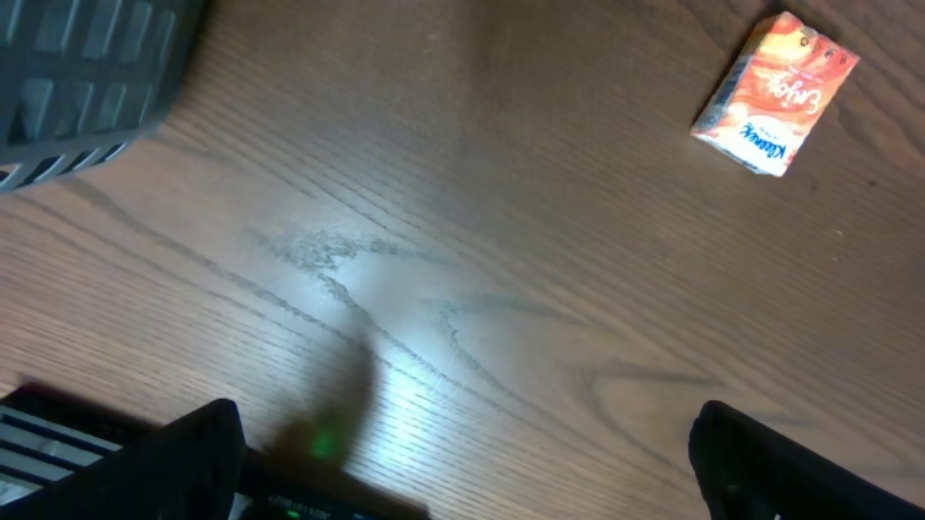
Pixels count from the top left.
how far to strafe and how far to raise or lower to aim at the orange box at (x=788, y=72)
Give it in m. 0.176 m right, 0.053 m up
Distance from the jaw tips to the orange box at (x=788, y=72) along the approach axis? Give it in m. 0.201 m
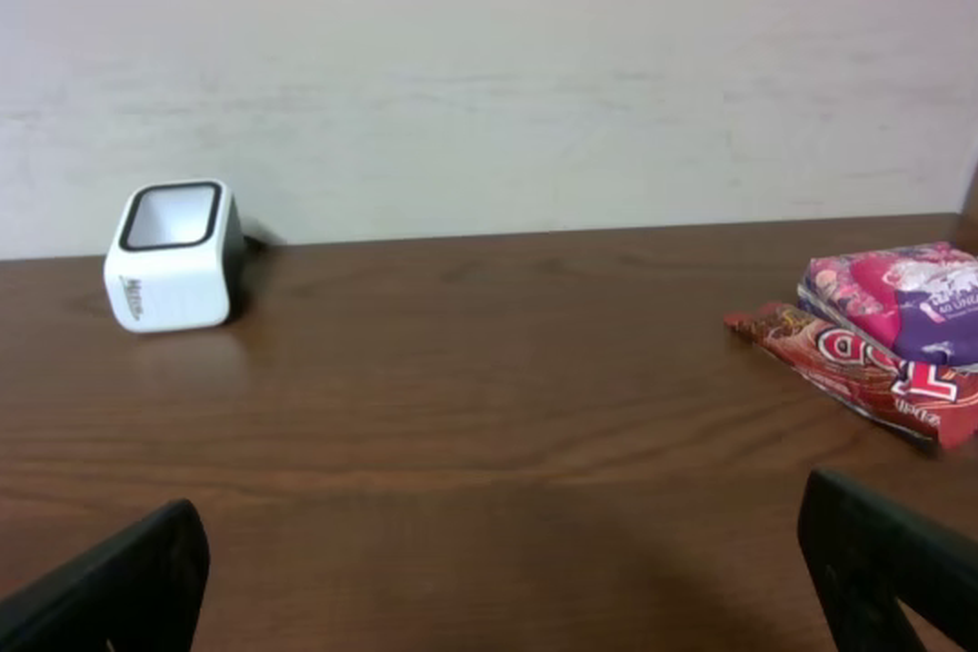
Distance from the jaw tips to the brown-red snack packet at (x=924, y=398) along the approach axis? Give it in m. 0.198 m
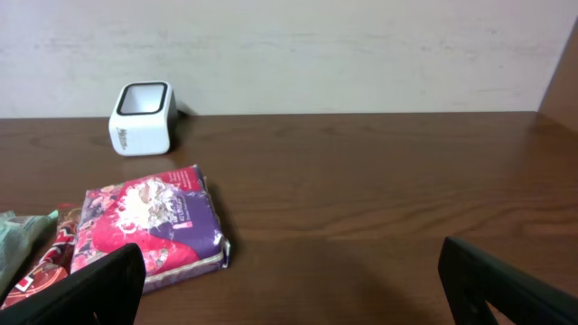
Distance from the jaw tips to the pink-and-purple packet at (x=151, y=211) along the approach axis? Give it in m. 0.152 m
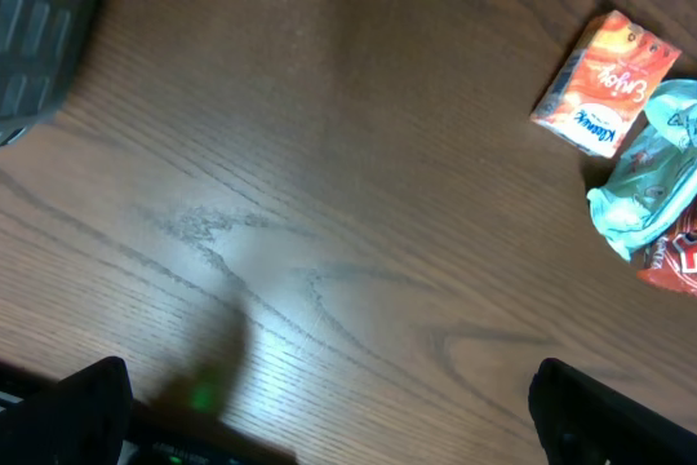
Distance from the jaw tips to the orange box at (x=620, y=60) along the approach axis? Give it in m. 0.202 m
